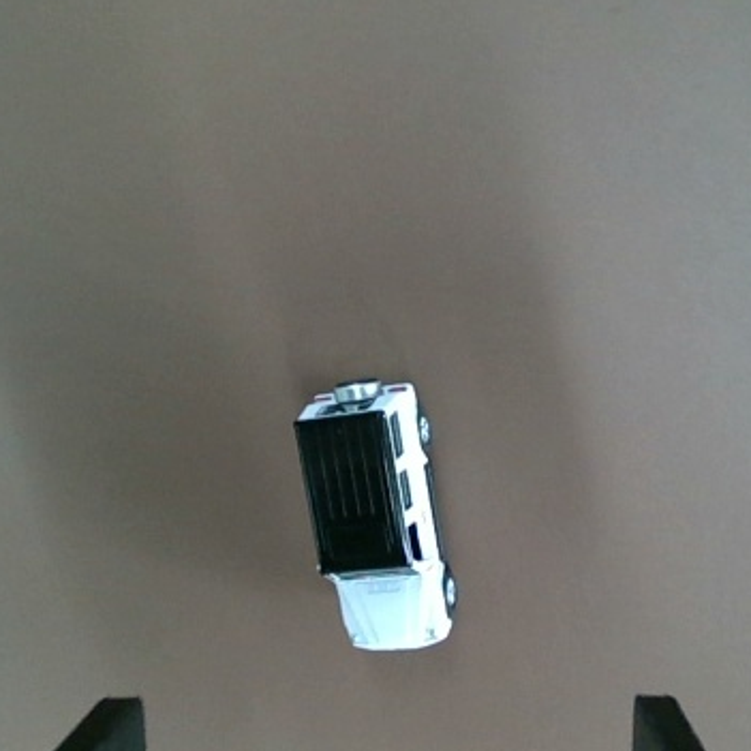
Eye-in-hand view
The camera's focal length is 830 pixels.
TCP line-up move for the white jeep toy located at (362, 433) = Left 2 cm / up 3 cm.
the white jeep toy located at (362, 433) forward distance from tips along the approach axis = 19 cm.
